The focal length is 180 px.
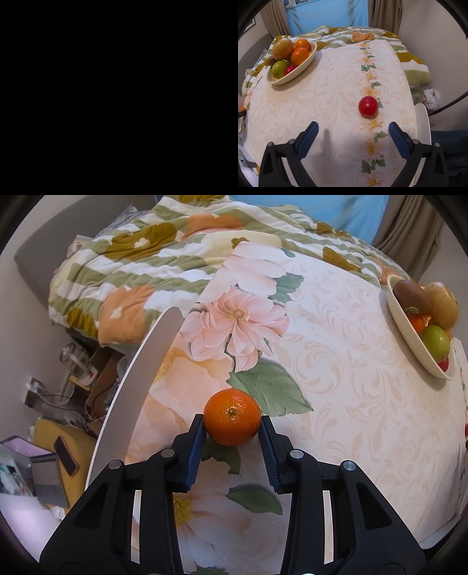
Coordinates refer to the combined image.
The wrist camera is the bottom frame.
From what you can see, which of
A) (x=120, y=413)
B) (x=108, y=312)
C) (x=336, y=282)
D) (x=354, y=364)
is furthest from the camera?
(x=108, y=312)

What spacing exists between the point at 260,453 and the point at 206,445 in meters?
0.040

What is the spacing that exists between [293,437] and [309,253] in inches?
25.48

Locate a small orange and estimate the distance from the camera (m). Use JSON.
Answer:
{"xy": [231, 416], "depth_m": 0.101}

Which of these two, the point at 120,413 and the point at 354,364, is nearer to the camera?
the point at 120,413

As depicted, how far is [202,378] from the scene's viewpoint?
0.143 meters

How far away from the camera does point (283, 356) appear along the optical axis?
0.151 meters

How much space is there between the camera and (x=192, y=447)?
8.2 cm

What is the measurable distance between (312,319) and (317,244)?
604mm

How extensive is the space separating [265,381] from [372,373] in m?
0.118

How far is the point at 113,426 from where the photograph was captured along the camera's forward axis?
9.5cm

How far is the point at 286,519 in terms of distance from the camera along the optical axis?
0.098m

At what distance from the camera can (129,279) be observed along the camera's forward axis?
485 millimetres

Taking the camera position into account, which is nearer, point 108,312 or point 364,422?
point 364,422

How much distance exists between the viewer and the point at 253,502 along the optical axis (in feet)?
0.346

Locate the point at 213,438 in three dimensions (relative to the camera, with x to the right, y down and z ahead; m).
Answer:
(-0.012, 0.040, 0.108)

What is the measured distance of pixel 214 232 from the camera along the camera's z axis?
20.33 inches

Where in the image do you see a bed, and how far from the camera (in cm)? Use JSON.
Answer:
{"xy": [146, 262], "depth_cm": 52.2}

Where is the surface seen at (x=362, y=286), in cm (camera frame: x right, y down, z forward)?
(20.4, -13.8, 20.3)

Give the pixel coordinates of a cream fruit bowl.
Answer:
(415, 339)
